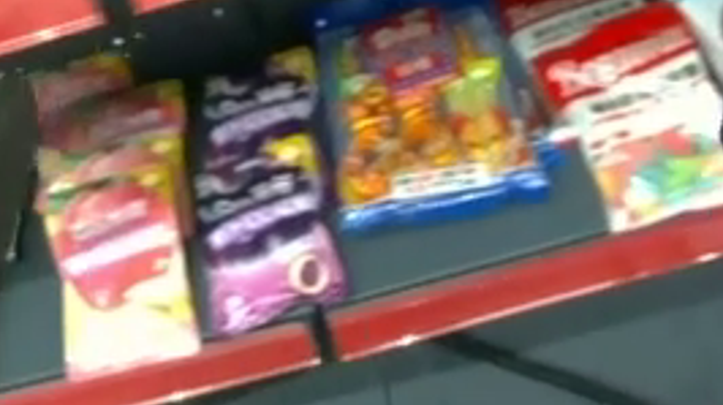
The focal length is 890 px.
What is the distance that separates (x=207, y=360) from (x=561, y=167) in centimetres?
32.0

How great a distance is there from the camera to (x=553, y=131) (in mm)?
730

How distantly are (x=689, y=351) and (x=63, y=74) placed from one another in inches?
29.02

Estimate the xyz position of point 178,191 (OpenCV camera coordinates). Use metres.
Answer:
(-0.158, -0.009, 0.763)

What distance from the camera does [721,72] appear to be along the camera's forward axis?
0.717 metres

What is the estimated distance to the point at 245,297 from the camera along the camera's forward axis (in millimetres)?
710

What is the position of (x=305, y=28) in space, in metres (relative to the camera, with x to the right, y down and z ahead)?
(-0.053, -0.161, 0.830)

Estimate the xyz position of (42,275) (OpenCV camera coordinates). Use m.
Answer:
(-0.279, 0.064, 0.774)

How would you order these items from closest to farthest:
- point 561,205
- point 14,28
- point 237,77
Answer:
point 14,28, point 561,205, point 237,77

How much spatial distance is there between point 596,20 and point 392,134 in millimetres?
197

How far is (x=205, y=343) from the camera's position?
71.5cm

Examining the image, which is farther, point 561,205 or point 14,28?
point 561,205

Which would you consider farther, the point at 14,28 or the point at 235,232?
the point at 235,232

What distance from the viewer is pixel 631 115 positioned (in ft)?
2.306

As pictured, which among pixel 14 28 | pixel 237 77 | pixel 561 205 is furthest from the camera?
pixel 237 77

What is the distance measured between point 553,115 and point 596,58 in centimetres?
5.6

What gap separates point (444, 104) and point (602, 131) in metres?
0.126

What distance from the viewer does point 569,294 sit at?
0.718 meters

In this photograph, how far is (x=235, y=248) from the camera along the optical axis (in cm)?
73.1

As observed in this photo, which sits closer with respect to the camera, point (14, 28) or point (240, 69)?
point (14, 28)

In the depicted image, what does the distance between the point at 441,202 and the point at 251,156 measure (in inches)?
6.96

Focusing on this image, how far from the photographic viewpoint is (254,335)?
70.8 cm

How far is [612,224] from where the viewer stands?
2.274ft
